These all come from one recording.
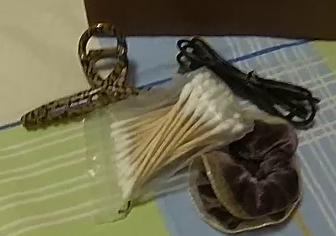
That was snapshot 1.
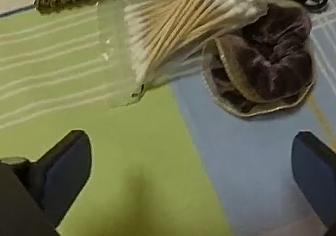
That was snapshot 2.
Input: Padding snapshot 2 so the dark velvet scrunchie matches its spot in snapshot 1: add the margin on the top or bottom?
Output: top
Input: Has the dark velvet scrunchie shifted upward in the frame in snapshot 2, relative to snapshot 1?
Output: yes
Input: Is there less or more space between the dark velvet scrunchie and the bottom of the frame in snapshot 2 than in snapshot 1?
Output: more
